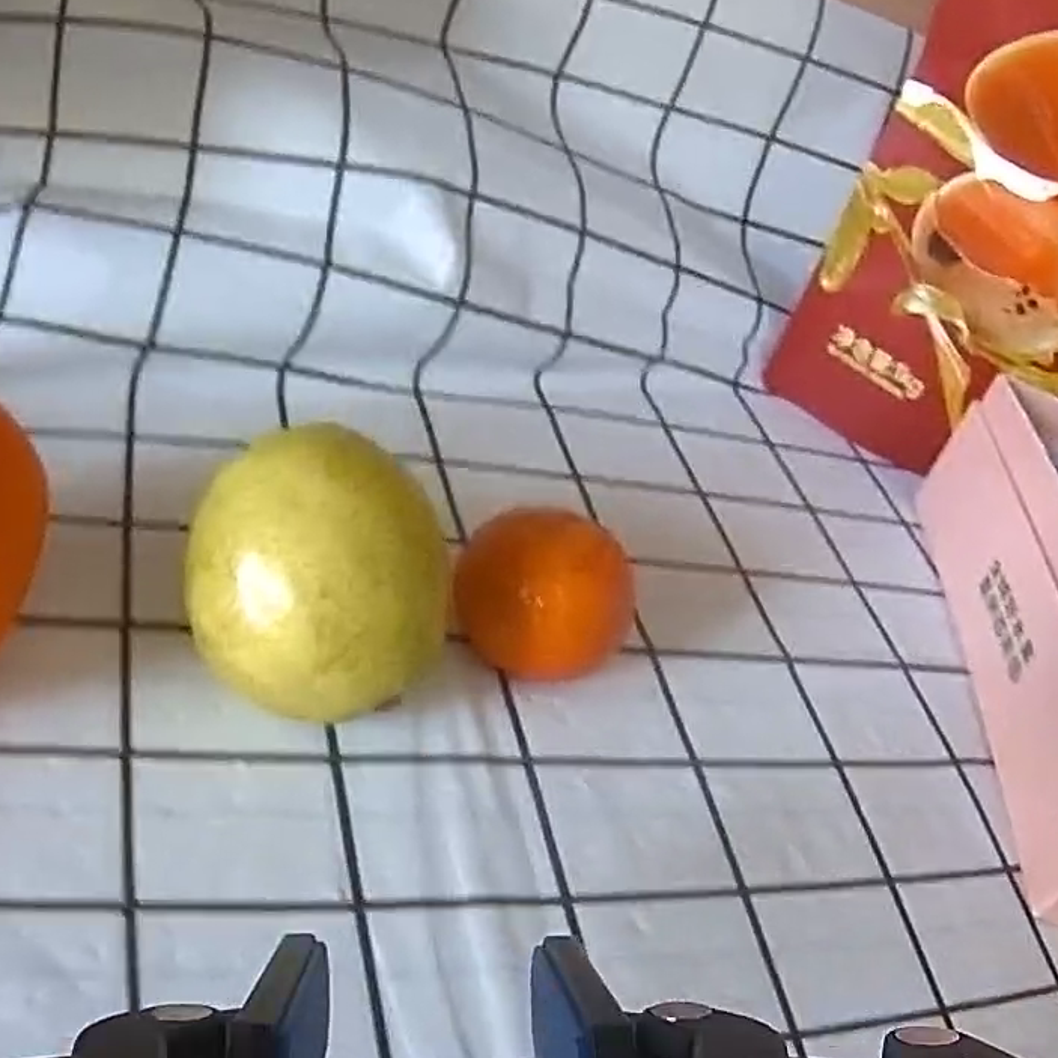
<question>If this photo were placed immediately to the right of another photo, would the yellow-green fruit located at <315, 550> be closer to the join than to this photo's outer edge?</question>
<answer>yes</answer>
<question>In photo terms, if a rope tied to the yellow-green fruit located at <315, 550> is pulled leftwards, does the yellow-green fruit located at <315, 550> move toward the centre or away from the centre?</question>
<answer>away from the centre</answer>
